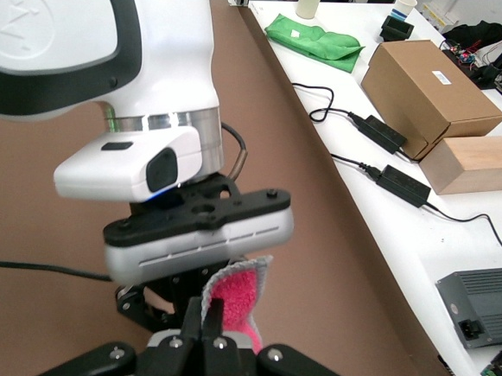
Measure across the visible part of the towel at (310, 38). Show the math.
Real size ≈ 27.8 cm
Endpoints: (272, 23), (357, 57)
Size in pixels = √((357 - 272)² + (57 - 23)²) = 92 px
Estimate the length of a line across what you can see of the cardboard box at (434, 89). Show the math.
Real size ≈ 21.4 cm
Endpoints: (395, 128), (457, 67)
Size in pixels = √((457 - 395)² + (128 - 67)²) = 87 px
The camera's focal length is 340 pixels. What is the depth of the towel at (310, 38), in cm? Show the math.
Distance from the camera = focal length · real size / size in pixels = 340 · 27.8 / 92 = 102.7 cm
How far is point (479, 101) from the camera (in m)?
0.752
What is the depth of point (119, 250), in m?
0.179
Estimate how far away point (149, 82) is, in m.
0.201
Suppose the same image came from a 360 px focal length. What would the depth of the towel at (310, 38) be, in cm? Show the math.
Distance from the camera = focal length · real size / size in pixels = 360 · 27.8 / 92 = 108.8 cm
